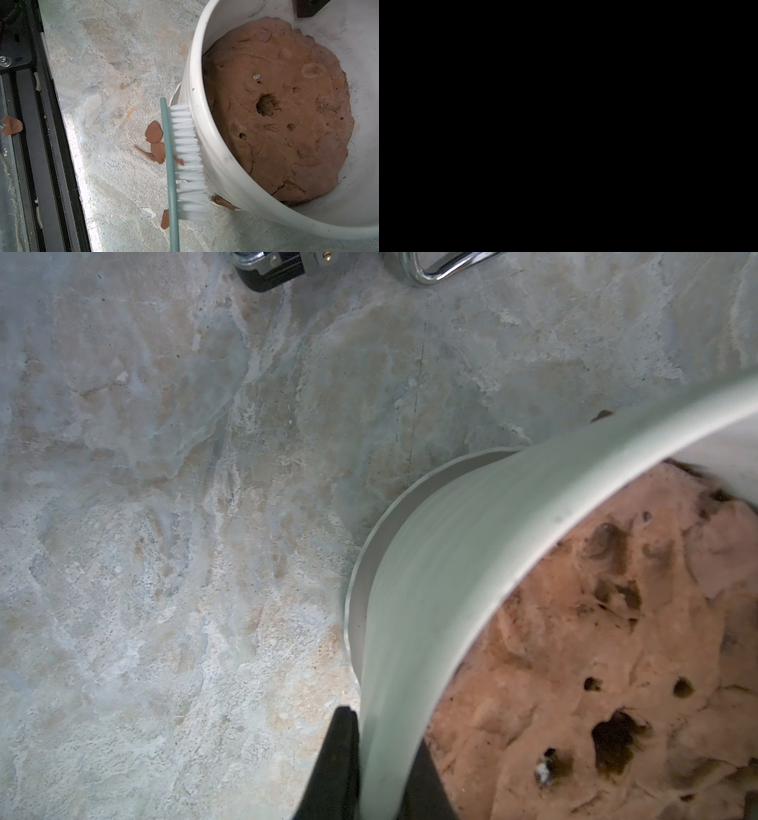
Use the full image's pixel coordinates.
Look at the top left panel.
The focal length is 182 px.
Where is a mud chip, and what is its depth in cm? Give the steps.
Position in the image: (11, 125)
Opposite edges: (2, 125), (22, 125)
Apparent span = 22 - 2 = 20 px
True span ≈ 2.6 cm
Distance from the camera = focal length × true span / apparent span = 182 × 2.6 / 20 = 23.7 cm
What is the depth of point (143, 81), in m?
0.275
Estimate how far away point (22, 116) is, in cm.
24.9
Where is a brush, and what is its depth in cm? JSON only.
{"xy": [186, 159], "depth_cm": 10.2}
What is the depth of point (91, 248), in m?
0.246
